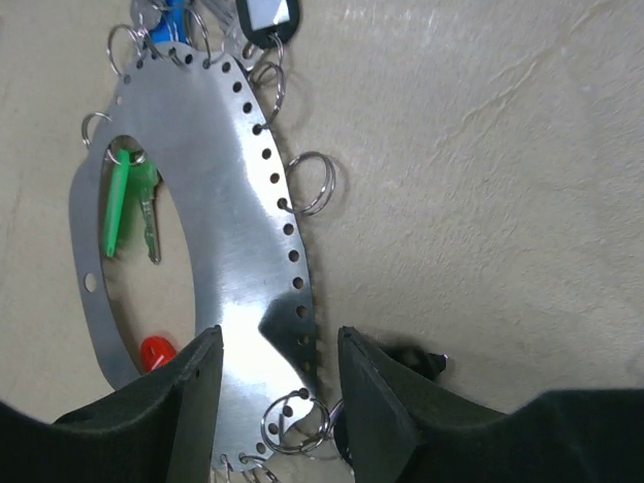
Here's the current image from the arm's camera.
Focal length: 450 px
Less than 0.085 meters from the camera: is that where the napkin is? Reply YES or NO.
I don't see any napkin in this image.

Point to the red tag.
(x=157, y=351)

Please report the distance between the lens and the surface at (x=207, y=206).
Approximately 0.175 meters.

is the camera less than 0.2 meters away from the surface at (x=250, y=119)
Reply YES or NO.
YES

